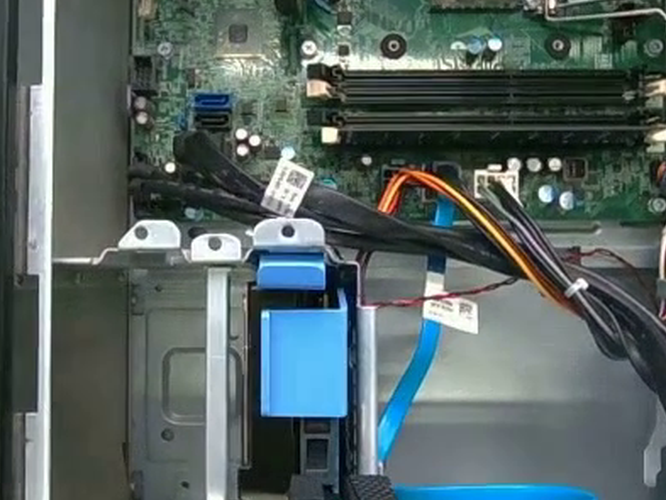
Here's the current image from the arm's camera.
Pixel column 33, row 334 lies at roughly 15.1 centimetres from the camera.
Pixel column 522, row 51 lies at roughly 31.1 centimetres from the camera.
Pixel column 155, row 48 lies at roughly 30.4 centimetres from the camera.
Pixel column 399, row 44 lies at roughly 30.9 centimetres from the camera.
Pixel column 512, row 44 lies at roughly 31.1 centimetres from the camera.
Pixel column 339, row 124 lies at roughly 29.2 centimetres from the camera.
